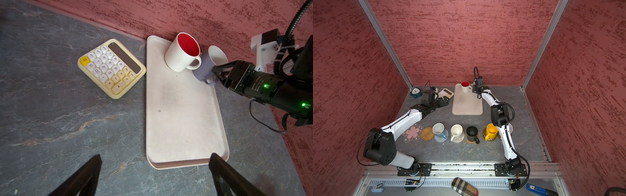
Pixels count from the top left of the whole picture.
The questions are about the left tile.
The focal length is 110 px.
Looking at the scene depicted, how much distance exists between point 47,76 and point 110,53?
0.14 meters

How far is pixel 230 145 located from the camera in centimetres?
37.0

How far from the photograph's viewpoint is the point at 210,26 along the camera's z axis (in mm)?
369

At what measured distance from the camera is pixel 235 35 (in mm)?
399

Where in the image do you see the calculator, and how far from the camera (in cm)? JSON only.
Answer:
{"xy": [111, 67], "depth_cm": 27.8}

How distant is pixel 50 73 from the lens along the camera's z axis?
0.24m

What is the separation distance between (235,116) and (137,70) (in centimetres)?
40.8

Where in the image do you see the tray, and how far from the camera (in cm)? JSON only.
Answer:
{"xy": [177, 118], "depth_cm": 32.1}

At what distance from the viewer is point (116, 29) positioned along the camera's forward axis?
1.232 feet

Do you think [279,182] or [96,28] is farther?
[279,182]

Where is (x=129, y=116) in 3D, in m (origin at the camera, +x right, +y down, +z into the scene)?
(-0.064, 0.045, 0.272)

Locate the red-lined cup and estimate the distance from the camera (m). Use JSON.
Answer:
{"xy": [179, 57], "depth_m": 0.325}

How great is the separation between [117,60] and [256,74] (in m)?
0.33

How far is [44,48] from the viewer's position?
253 mm

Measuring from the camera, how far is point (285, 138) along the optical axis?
550 mm

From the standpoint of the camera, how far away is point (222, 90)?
457 mm

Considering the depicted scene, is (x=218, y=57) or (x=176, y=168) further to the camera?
(x=218, y=57)

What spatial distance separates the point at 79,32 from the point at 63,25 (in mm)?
37

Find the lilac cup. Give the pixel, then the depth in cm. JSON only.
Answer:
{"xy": [204, 67], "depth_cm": 36.6}

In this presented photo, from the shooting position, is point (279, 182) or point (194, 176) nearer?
point (194, 176)

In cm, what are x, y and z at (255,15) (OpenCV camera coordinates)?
(30.7, -23.4, 33.6)
